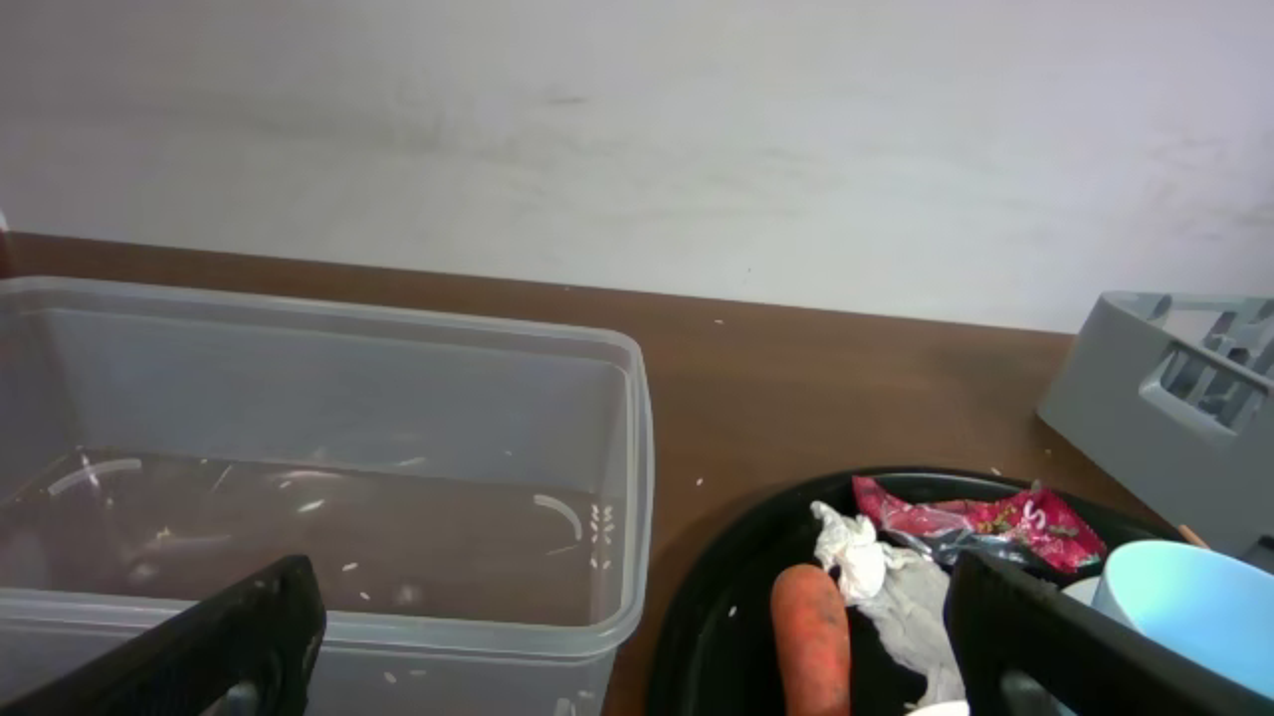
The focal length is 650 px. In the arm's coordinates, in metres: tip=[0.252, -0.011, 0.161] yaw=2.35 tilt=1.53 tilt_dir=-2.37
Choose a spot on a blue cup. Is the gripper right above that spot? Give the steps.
Blue cup: pixel (1179, 589)
Where the gripper would land: below the picture
Error right in the picture ≈ 0.214 m
Error up in the picture ≈ 0.100 m
Picture right, in the arm's axes = (cos(yaw), sin(yaw)) = (cos(2.35), sin(2.35)) = (-0.703, 0.711)
Picture up, in the arm's axes = (-sin(yaw), cos(yaw)) = (-0.711, -0.703)
Move = error right × picture right + error up × picture up = 0.214 × (-0.703, 0.711) + 0.100 × (-0.711, -0.703) = (-0.222, 0.082) m
Target = tip + move = (0.252, -0.011) + (-0.222, 0.082) = (0.030, 0.071) m
Length of the move = √((-0.222)² + 0.082²) = 0.237 m
Lined up (within 0.02 m)? 0.237 ≥ 0.02, so no
